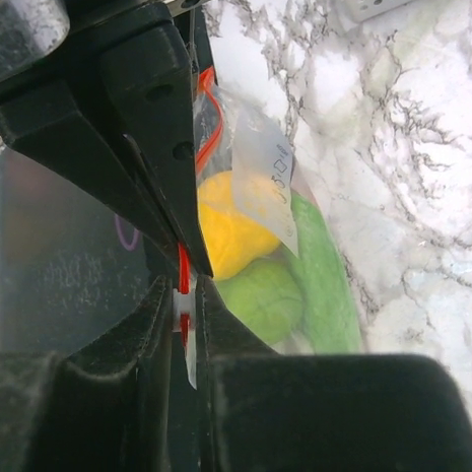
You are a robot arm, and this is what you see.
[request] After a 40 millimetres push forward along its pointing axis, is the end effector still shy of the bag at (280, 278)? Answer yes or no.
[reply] Yes.
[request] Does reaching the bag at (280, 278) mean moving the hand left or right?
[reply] right
